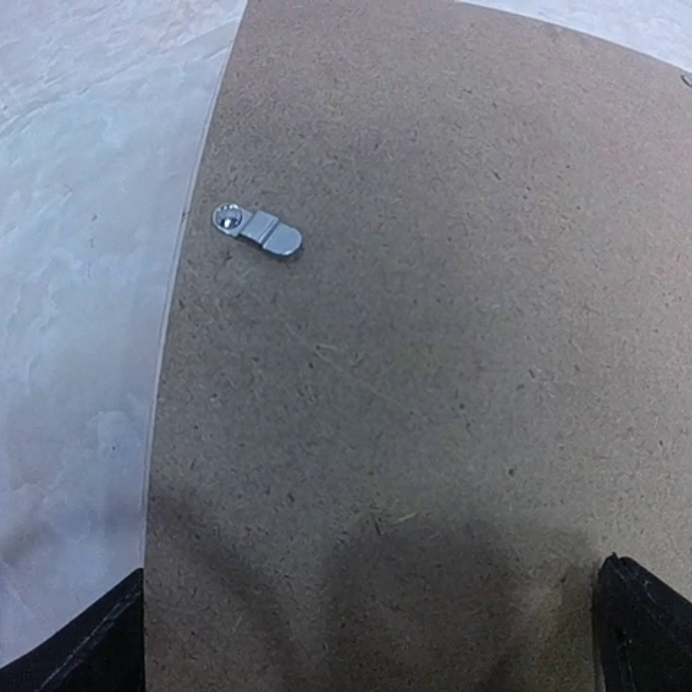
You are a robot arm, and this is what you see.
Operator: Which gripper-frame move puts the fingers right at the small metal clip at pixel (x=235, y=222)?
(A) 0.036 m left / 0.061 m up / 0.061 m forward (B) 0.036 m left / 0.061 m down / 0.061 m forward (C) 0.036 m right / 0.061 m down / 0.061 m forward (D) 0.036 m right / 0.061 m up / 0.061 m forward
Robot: (A)
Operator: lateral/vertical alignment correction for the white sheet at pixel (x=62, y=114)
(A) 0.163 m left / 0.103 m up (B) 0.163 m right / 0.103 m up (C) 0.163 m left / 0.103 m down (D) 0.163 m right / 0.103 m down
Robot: (A)
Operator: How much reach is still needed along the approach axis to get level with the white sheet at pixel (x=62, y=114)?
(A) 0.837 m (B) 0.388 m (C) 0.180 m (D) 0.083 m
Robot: (C)
